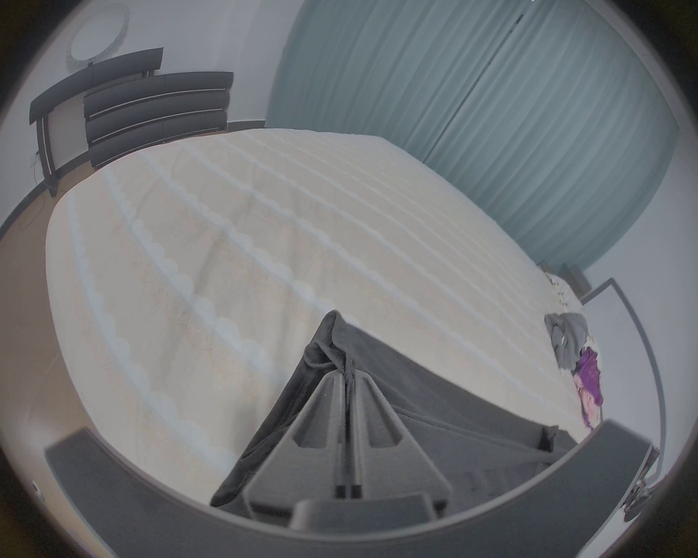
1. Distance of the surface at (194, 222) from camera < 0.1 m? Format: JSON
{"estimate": false}
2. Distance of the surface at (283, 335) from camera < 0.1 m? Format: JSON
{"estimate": false}
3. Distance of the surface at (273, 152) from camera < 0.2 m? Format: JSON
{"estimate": false}
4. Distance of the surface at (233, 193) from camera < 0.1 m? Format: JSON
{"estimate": false}
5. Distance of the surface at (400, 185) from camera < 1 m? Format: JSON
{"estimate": true}
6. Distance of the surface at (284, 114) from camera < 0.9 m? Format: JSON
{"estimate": false}
